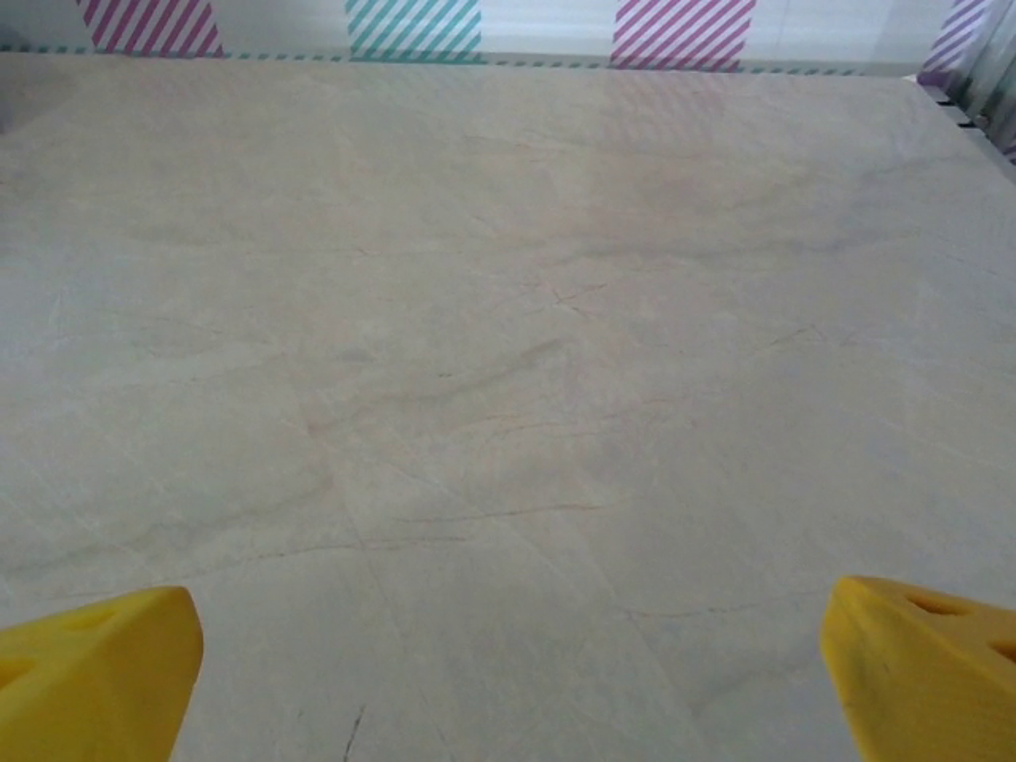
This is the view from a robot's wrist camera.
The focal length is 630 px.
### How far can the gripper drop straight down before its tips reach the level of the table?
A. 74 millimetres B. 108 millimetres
A. 74 millimetres

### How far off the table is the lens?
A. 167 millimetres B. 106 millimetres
A. 167 millimetres

